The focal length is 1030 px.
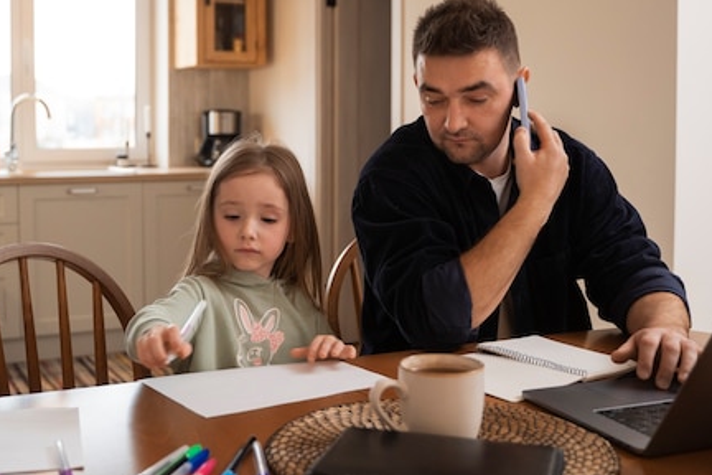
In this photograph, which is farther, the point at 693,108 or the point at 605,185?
the point at 693,108

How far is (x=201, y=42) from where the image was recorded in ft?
16.2

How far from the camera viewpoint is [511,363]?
1454 millimetres

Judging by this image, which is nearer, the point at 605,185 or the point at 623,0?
the point at 605,185

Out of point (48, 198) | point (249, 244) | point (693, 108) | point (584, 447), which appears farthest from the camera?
point (48, 198)

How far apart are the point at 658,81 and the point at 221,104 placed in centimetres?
310

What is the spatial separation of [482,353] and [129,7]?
437cm

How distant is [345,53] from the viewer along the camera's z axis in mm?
4704

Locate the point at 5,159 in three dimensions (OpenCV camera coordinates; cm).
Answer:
(-175, -39, 509)

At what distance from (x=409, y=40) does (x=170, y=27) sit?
183cm

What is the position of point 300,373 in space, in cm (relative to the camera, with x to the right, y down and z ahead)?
(-7, 18, 139)

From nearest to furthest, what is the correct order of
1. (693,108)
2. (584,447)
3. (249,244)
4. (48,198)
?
(584,447) → (249,244) → (693,108) → (48,198)

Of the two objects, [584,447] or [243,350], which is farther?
[243,350]

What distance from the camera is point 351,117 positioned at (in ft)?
15.6

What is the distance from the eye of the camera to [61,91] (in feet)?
17.4

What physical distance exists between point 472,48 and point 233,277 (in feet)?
1.82

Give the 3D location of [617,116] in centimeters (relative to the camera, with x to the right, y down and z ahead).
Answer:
(73, -34, 287)

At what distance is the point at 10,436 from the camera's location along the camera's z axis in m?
1.07

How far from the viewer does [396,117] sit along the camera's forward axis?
3984 mm

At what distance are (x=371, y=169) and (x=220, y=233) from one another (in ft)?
0.94

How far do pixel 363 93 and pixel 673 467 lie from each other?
3861 millimetres

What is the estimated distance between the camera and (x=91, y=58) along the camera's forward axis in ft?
17.6

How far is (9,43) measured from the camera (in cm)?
514
